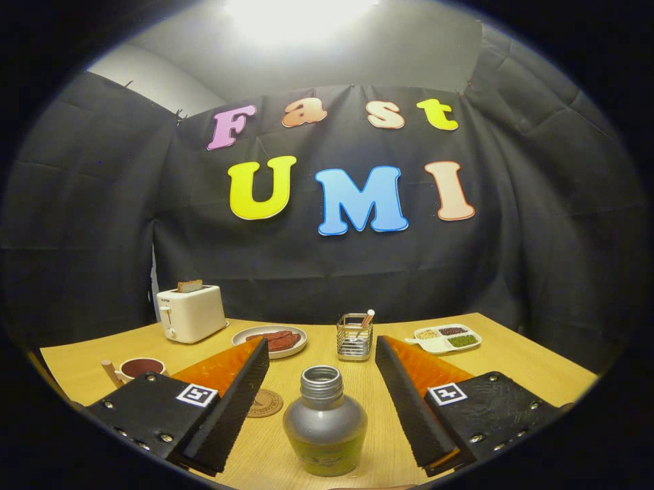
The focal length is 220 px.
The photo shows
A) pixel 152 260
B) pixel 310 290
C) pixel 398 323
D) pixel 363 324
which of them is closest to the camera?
pixel 363 324

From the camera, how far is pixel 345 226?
0.780m

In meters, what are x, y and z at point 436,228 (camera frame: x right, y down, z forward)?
(0.391, -0.072, 0.732)

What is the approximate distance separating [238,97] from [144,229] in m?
1.061

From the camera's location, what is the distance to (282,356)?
40.5 centimetres

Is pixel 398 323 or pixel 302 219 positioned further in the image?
pixel 302 219

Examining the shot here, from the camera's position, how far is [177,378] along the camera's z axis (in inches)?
2.79

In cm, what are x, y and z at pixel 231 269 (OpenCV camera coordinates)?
(-38.0, 11.1, 82.5)

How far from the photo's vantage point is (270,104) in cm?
92.9

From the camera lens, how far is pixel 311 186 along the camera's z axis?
2.682 feet

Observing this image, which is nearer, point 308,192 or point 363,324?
point 363,324

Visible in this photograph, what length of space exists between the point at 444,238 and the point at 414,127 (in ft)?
1.868

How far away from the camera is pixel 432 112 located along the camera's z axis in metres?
0.794

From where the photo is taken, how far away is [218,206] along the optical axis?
87.0 cm

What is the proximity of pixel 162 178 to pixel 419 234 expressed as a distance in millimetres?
1329

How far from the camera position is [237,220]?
84.6 centimetres

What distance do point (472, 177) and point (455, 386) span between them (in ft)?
3.082

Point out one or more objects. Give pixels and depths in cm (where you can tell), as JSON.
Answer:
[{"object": "cup", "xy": [142, 368]}, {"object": "wooden table", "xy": [524, 367]}, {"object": "wire holder", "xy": [354, 336]}, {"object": "small grey bottle", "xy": [324, 422]}, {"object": "round brown coaster", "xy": [266, 403], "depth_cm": 24.4}, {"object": "white toaster", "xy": [191, 313], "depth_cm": 48.4}]
